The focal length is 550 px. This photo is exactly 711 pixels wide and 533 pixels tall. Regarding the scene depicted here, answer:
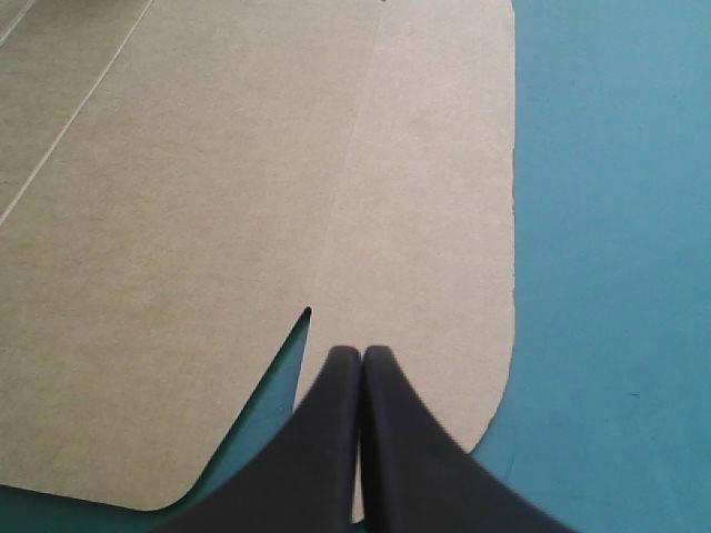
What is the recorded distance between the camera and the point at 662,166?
324mm

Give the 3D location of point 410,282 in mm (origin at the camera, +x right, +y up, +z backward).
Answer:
(28, -21, -275)

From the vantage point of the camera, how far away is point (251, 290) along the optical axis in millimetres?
272

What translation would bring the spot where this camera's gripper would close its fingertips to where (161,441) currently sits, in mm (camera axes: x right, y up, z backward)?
(-82, -52, -108)

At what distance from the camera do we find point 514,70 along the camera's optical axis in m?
0.373

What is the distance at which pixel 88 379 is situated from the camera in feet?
0.806

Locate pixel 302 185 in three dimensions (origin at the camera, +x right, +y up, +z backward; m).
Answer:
(-0.029, 0.031, -0.311)

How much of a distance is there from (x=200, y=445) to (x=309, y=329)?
6.8cm

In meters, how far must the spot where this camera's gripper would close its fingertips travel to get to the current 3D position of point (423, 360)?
0.135

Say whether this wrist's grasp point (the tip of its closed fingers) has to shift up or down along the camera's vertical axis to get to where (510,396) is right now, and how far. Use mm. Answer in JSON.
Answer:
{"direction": "down", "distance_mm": 37}

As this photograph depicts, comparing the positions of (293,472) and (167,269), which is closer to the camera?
(293,472)

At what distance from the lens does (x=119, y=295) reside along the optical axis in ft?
0.884

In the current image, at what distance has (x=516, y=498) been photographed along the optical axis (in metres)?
0.068

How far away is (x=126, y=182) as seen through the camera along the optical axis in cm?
31.1

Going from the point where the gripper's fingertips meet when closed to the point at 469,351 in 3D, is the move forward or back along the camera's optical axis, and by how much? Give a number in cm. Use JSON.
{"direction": "forward", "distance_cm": 13.3}

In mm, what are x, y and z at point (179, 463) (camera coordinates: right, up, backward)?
(-71, -91, -226)

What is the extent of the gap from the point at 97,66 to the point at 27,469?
0.845 ft

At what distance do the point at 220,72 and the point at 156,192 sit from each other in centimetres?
10.6

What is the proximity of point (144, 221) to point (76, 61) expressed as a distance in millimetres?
153

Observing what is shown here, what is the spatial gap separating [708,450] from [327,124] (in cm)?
25.4

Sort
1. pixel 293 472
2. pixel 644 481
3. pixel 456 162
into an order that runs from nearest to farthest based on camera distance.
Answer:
pixel 293 472 → pixel 644 481 → pixel 456 162

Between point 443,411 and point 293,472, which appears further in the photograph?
point 443,411

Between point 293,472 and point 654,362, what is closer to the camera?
point 293,472

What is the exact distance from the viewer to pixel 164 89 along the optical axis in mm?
357

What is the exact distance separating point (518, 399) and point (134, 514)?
6.47 inches

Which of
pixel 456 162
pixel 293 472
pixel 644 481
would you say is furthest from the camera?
pixel 456 162

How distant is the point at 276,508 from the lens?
0.063 metres
